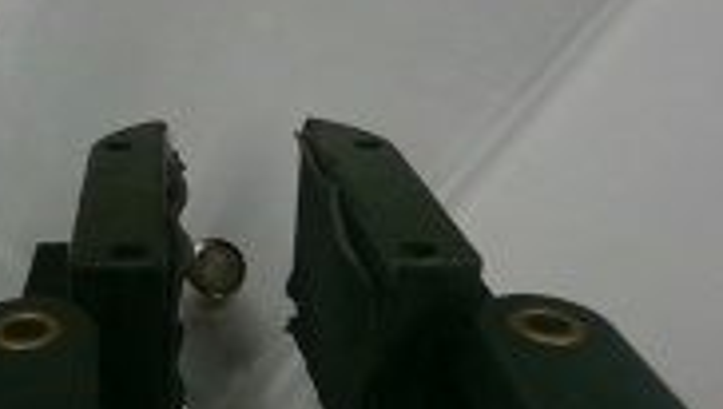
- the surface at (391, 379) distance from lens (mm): 84
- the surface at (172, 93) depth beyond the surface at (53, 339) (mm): 62
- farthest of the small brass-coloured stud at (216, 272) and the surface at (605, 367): small brass-coloured stud at (216, 272)
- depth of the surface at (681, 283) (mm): 142
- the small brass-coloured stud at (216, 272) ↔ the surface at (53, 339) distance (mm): 34
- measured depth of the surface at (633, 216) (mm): 145
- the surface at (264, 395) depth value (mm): 116
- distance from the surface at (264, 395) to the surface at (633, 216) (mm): 66
